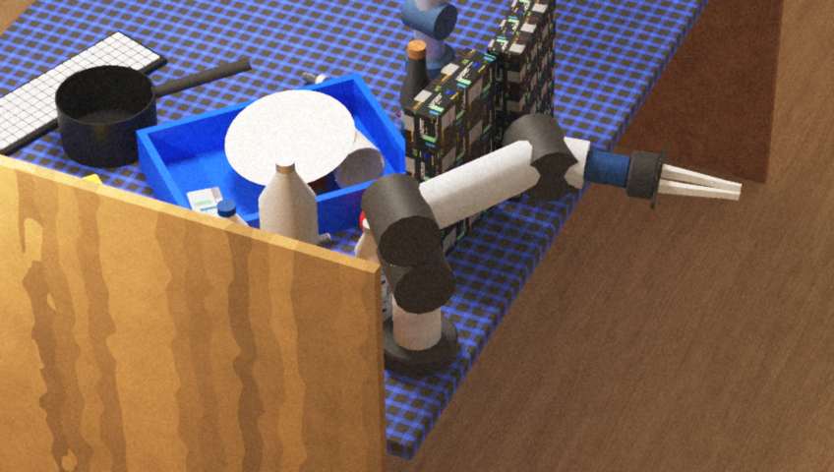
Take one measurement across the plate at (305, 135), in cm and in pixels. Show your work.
True size ≈ 21.8 cm
Endpoints: (225, 140), (354, 133)
Size in pixels = √((354 − 225)² + (140 − 133)²) = 129 px
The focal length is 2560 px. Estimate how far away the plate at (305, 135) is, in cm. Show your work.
Distance from the camera = focal length × true size / size in pixels = 2560 × 21.8 / 129 = 432.6 cm
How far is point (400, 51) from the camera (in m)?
4.566
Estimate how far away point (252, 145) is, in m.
4.259
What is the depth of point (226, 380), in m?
3.695
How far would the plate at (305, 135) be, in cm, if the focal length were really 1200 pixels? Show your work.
Distance from the camera = focal length × true size / size in pixels = 1200 × 21.8 / 129 = 202.8 cm
